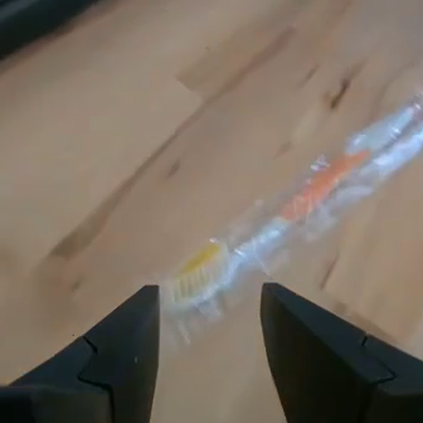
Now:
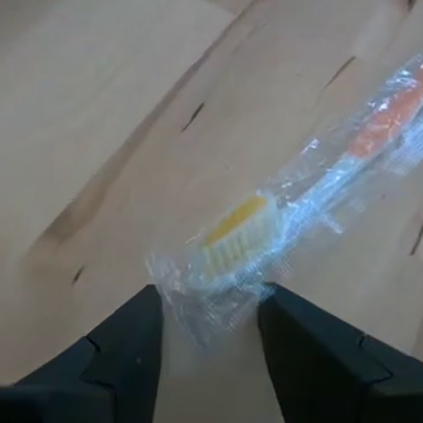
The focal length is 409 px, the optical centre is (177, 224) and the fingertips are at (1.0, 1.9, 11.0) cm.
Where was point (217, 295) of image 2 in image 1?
[184, 314]
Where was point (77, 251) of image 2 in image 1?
[79, 267]
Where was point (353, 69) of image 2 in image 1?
[289, 151]
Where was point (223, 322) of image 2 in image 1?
[190, 335]
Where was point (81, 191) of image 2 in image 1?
[83, 221]
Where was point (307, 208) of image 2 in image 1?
[249, 255]
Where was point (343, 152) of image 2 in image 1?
[275, 216]
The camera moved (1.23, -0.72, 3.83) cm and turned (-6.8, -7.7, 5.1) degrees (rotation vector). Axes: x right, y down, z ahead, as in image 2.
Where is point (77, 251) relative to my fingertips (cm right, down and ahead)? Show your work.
Same point in image 1: (79, 267)
Lens distortion: small
Corrected for the turn = (79, 267) rotated by (6.8, 7.7, -5.1) degrees = (138, 224)
Shift in x = 138 - 77 = 61 px
Pixels from centre = 138 - 177 = -39 px
Depth = (focal length * move right - pixels from centre * move ahead) / shift = (409 * 1.23 - (-39) * 3.83) / 61 = (503.07 - (-149.37)) / 61 = 652.44 / 61 = 10.7 cm
Right of the camera = (x - centre x) * depth / focal length = (77 - 177) * 10.7 / 409 = -2.6 cm
Down from the camera = (y - centre y) * depth / focal length = (251 - 224) * 10.7 / 409 = 0.7 cm
From the fingertips = (right, down, depth) - fingertips = (-2.6, 0.7, 10.7) - (1.0, 1.9, 11.0) = (-3.6, -1.2, -0.3) cm
Between the fingers? maybe
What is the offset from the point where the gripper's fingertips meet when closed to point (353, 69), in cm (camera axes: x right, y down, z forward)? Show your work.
Same point in image 1: (289, 151)
Lens distortion: small, but the parallax is too slight for a reliable depth
Depth ≈ 13.7 cm
Right of the camera = (x - centre x) * depth / focal length = (353 - 177) * 13.7 / 409 = 5.9 cm
Down from the camera = (y - centre y) * depth / focal length = (69 - 224) * 13.7 / 409 = -5.2 cm
From the fingertips = (right, down, depth) - fingertips = (5.9, -5.2, 13.7) - (1.0, 1.9, 11.0) = (4.9, -7.1, 2.7) cm
Between the fingers? no
